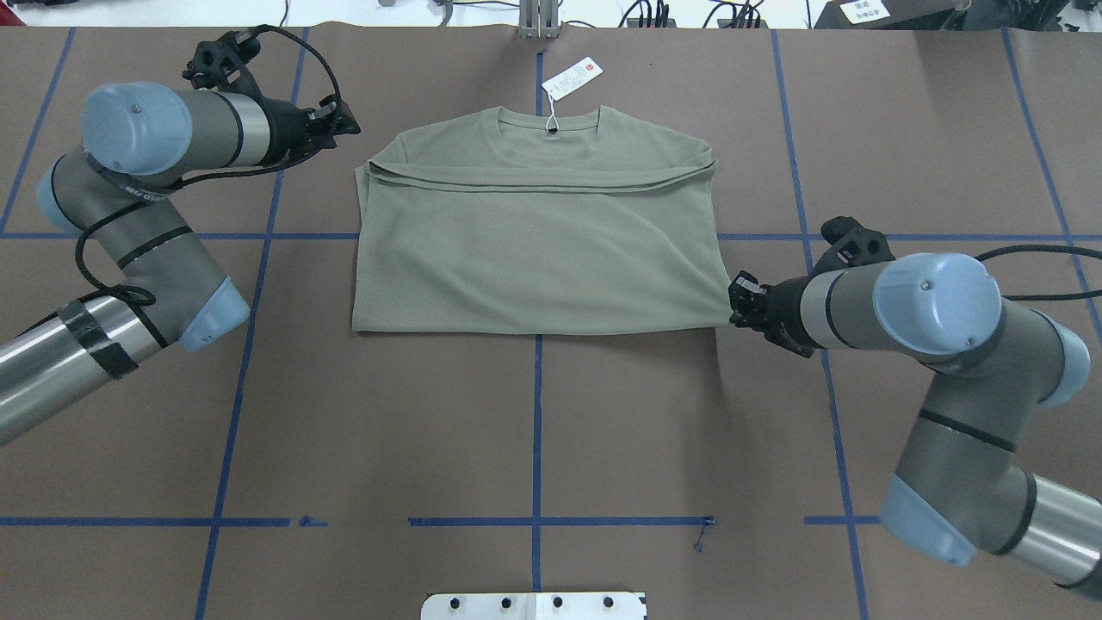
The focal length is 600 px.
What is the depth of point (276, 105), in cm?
65.3
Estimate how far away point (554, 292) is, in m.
0.86
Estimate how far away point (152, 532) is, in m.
0.74
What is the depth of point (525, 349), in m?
0.84
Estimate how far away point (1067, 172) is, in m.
0.94
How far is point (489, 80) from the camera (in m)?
1.00
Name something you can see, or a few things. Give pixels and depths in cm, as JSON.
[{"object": "aluminium frame post", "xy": [538, 19], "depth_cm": 99.2}, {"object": "white metal mounting plate", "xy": [584, 605], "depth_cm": 70.9}]
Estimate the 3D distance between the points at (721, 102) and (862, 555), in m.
0.70
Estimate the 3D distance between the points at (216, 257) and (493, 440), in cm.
49.6
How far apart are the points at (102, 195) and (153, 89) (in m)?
0.12
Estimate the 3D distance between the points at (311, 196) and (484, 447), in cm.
47.0
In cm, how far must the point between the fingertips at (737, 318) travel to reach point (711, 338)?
7.9
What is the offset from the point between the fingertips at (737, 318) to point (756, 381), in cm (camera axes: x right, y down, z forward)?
4.0, 8.7, 4.7
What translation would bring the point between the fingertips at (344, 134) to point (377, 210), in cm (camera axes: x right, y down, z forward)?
2.5, 9.2, 6.6
